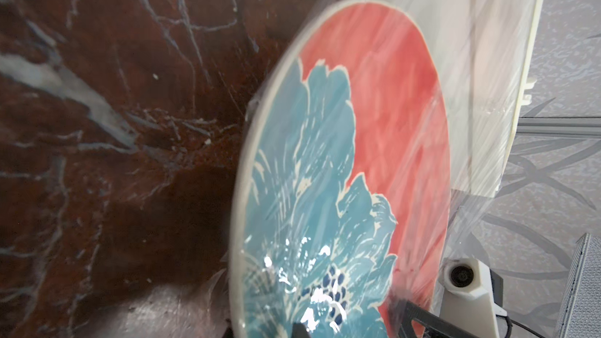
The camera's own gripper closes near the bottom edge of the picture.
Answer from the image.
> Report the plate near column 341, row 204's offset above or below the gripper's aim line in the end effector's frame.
About 0.023 m up.
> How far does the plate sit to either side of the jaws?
0.042 m right to line up with the plate.
